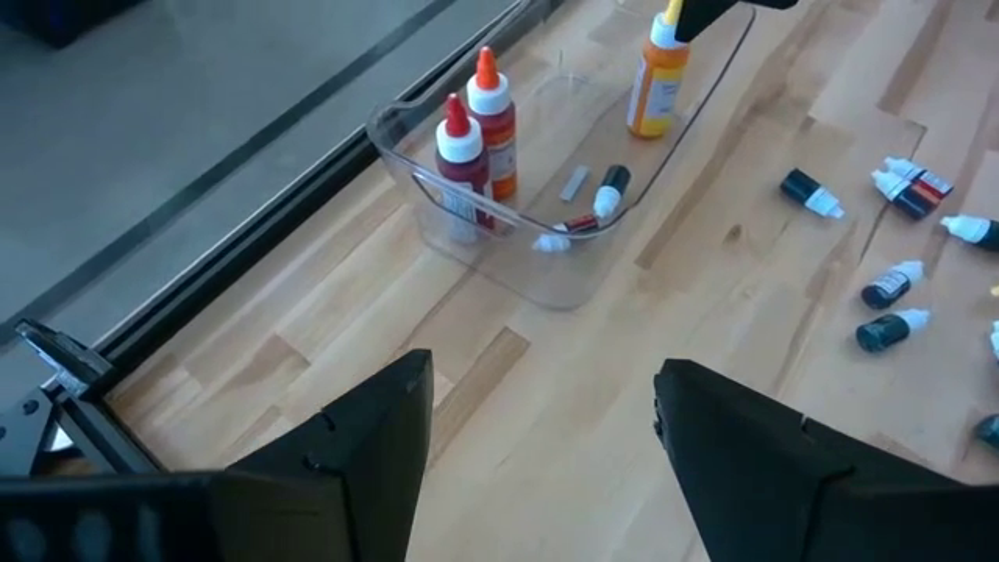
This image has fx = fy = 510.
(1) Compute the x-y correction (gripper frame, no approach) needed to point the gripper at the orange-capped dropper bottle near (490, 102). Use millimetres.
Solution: Left by 19 millimetres, up by 55 millimetres.
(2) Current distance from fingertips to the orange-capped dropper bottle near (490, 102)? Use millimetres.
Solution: Around 254 millimetres.
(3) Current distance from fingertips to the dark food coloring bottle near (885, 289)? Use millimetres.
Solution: Around 342 millimetres.
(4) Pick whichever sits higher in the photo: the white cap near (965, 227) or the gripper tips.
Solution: The white cap near (965, 227).
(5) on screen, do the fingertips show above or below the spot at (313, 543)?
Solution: Above.
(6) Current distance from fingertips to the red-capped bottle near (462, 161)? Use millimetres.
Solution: Around 226 millimetres.
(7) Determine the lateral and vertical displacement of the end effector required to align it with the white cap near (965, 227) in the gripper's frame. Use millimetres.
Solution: Right by 322 millimetres, down by 28 millimetres.
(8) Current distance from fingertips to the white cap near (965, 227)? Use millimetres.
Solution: Around 414 millimetres.
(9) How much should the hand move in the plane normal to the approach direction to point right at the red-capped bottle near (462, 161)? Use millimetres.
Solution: Left by 36 millimetres, up by 21 millimetres.
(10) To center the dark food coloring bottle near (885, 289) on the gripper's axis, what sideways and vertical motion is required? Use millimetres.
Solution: Right by 250 millimetres, down by 64 millimetres.
